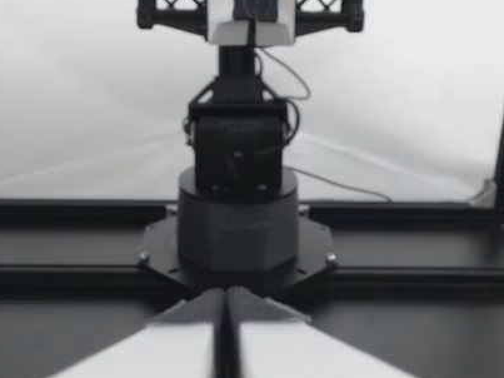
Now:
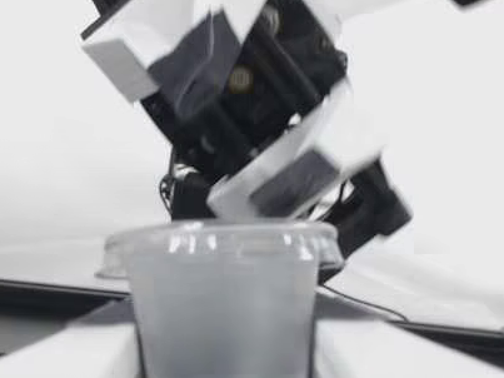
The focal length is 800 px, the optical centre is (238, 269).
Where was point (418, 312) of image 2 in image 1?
[401, 191]
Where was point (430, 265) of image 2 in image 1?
[412, 150]
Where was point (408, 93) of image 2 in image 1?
[381, 11]
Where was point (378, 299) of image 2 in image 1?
[370, 181]
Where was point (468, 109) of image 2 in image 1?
[432, 20]
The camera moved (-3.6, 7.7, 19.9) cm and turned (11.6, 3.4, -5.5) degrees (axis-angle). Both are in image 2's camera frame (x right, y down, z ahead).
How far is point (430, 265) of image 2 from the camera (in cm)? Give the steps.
Same point in image 1: (412, 150)
Lens distortion: small
With the camera's turn undone = (412, 150) rotated by (-11.6, -3.4, 5.5) degrees = (364, 328)
Parallax in x = 364 − 430 = -66 px
Pixels from centre = 364 − 238 = 126 px
Depth = (focal length × move right − pixels from centre × move ahead) / parallax = (800 × (-3.6) − 126 × 19.9) / (-66) = (-2880 − 2507.4) / (-66) = -5387.4 / (-66) = 81.6 cm
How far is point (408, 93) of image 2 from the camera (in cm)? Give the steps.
Same point in image 1: (381, 11)
Lens distortion: small
With the camera's turn undone = (381, 11) rotated by (-11.6, -3.4, 5.5) degrees = (343, 194)
Parallax in y = 194 − 93 = 101 px
Pixels from centre = 194 − 269 = -75 px
Depth = (focal length × move down − pixels from centre × move ahead) / parallax = (800 × 7.7 − (-75) × 19.9) / 101 = (6160 − (-1492.5)) / 101 = 7652.5 / 101 = 75.8 cm
